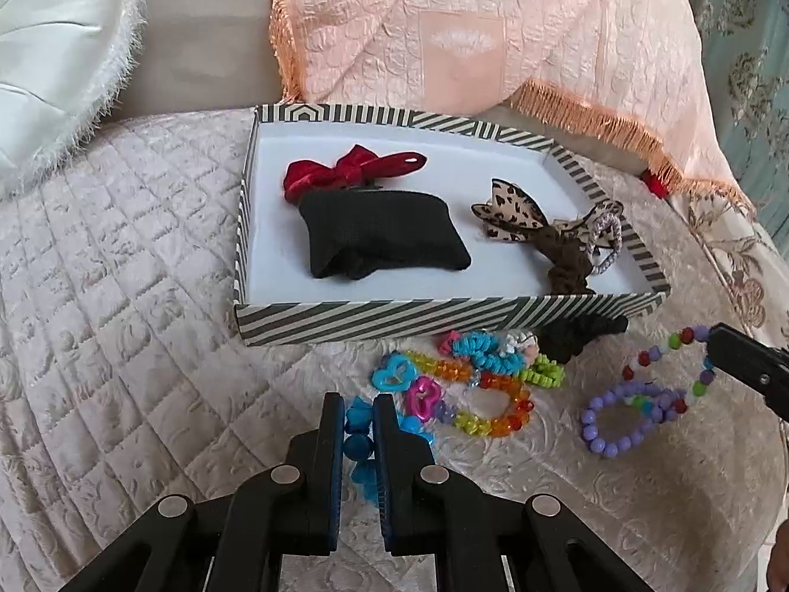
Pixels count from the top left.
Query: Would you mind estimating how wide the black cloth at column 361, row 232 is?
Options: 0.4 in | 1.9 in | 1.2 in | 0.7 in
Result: 1.9 in
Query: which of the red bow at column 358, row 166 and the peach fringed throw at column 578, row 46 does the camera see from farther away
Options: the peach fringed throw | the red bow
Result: the peach fringed throw
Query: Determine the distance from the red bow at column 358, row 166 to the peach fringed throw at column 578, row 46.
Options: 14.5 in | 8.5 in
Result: 14.5 in
